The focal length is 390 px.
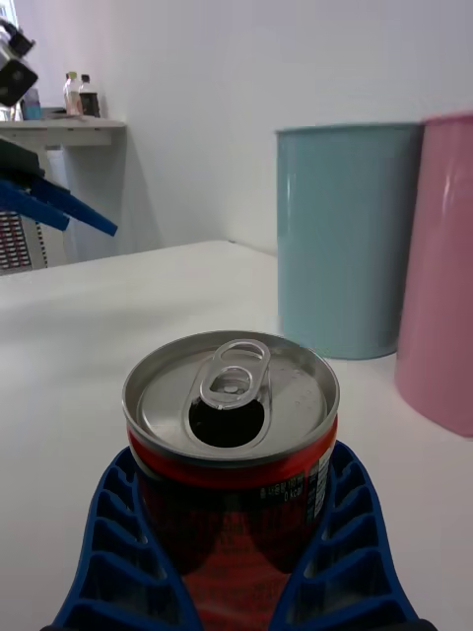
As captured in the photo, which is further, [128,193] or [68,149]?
[68,149]

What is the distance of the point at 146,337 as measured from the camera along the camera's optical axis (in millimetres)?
467

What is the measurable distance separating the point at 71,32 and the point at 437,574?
80.68 inches

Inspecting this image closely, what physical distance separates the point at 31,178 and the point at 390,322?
395 millimetres

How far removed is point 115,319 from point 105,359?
4.29 inches

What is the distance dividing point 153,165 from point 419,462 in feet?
3.922

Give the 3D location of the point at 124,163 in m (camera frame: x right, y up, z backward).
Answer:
(-0.403, 0.580, -1.441)

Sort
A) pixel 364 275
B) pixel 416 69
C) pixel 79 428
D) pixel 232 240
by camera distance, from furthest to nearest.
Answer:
pixel 232 240, pixel 416 69, pixel 364 275, pixel 79 428

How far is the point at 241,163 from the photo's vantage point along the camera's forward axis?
2.747 feet

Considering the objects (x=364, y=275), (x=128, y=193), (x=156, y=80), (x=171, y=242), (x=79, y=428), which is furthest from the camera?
(x=128, y=193)

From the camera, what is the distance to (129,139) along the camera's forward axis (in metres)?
1.338

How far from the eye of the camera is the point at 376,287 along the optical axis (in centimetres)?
36.8

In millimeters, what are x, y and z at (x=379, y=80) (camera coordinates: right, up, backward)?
(204, 329, -529)

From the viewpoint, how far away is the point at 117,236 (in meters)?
1.726

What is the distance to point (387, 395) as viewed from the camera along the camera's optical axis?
1.126 feet

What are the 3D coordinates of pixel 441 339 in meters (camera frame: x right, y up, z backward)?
(0.154, -0.016, -0.283)

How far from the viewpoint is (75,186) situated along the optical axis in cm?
214.8

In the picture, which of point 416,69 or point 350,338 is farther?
point 416,69

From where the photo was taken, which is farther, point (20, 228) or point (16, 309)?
point (20, 228)

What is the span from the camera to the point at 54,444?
296 millimetres

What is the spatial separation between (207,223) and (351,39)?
21.80 inches

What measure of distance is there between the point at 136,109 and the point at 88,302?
925 mm

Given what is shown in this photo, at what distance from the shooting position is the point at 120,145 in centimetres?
142.3
